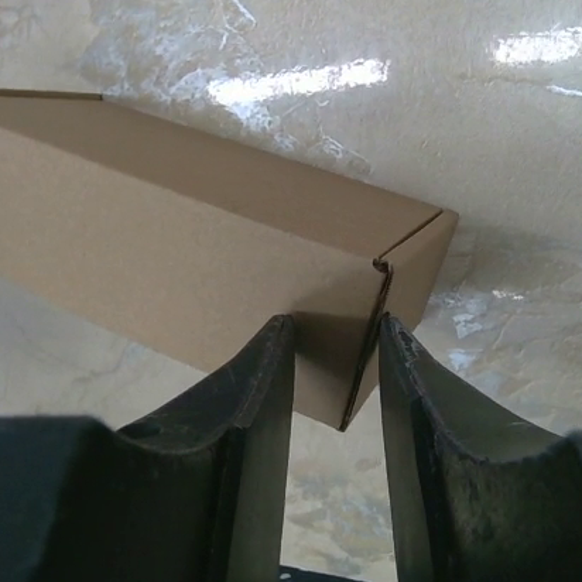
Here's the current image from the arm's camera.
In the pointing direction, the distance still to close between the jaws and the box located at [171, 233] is 24 mm.
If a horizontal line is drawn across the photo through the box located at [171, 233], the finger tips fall below it.
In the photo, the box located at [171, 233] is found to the left of the gripper.
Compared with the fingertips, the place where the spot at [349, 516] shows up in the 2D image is lower.
